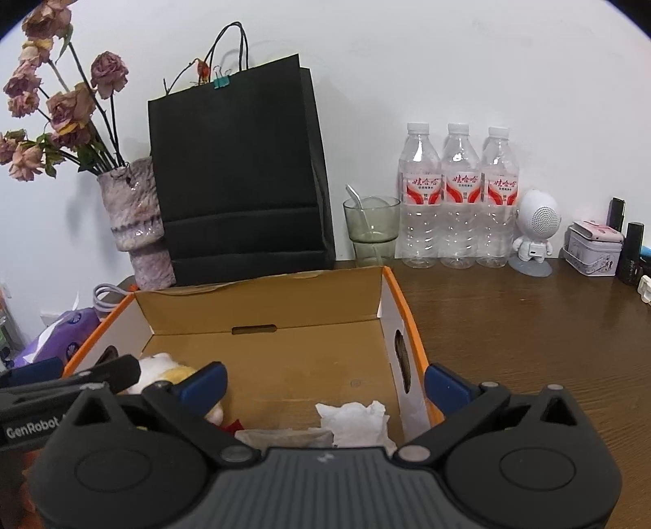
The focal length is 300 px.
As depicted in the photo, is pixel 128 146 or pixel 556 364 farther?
pixel 128 146

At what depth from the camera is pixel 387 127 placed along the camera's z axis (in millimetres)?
409

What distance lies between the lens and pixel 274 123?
32.7cm

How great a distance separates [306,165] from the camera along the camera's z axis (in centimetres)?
34.4

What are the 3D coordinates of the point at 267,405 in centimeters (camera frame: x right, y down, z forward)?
(-5.6, 10.4, 26.5)

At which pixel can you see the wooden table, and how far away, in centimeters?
(529, 318), 32.4 centimeters

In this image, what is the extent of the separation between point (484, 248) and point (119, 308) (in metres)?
0.532

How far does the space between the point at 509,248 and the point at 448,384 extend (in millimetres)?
425

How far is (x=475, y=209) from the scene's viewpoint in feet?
1.312

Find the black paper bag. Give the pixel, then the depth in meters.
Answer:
[236,171], 0.368 meters

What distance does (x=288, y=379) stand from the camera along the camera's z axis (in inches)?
11.51

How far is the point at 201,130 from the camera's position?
0.347m

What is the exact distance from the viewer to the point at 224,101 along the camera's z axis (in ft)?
1.074

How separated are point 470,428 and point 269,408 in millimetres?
229

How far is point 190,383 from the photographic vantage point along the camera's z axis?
0.328 feet

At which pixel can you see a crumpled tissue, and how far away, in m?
(354, 421), 0.207 m

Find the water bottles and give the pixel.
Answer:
(460, 195)

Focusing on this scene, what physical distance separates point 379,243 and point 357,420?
290mm

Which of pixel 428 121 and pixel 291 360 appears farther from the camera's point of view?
pixel 428 121

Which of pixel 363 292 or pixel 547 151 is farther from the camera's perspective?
pixel 547 151

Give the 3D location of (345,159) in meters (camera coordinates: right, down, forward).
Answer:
(0.029, -0.211, 0.444)
